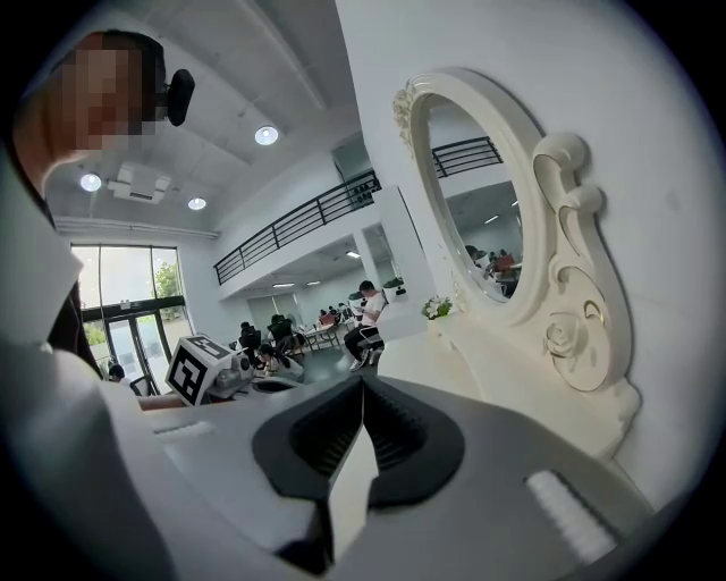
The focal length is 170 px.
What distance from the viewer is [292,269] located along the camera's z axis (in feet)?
15.69

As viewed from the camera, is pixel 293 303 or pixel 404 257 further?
pixel 293 303

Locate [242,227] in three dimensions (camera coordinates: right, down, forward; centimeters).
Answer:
(-382.3, -201.7, 459.1)

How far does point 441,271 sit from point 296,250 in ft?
12.83

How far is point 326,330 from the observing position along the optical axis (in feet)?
15.15

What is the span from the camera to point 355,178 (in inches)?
148.62

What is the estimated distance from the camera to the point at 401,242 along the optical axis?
1.49m

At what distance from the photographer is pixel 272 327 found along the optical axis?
3.35m

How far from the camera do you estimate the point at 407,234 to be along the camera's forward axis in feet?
4.83

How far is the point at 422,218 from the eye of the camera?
3.487ft

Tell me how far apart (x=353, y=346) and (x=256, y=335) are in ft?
7.10

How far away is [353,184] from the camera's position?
3.84 metres

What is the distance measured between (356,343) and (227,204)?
6223mm

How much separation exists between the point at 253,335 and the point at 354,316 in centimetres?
212.8

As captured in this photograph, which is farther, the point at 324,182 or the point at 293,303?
the point at 293,303

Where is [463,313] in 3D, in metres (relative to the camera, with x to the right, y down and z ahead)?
(0.454, 0.103, 0.704)

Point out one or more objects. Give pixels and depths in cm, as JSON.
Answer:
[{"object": "balcony railing", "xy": [294, 228], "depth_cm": 418.5}]

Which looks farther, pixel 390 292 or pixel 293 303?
pixel 293 303
